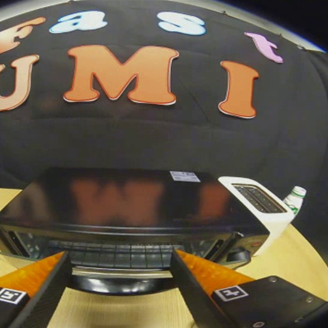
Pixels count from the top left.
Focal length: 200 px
Q: Say the depth of point [43, 83]. I need it in centimeters. Tell me briefly.
A: Around 56.8cm.
Q: How far off is the toaster oven at [127, 223] from whoever took this picture, in centimeters? Tell me briefly.
A: Around 19.3cm.
Q: Which is closer to where the photo was taken from, point [121, 300] or point [134, 120]? Answer in a sentence.
A: Point [121, 300] is nearer.
Q: Is distance camera to point [258, 111] smaller than 30cm? Answer yes or no.
A: no
Q: Estimate the real-world distance between the toaster oven at [127, 223] and point [43, 83]. I need it in centimeters. Answer in a sentence.
A: It's about 69.2cm.
Q: Give me the depth of point [86, 120]. I need it in centimeters. Answer in a sentence.
A: The camera is 65.2cm from point [86, 120].
Q: How far off is point [191, 154] from whoever took this picture, in centimeters? Tell me briefly.
A: Depth: 74.3cm.
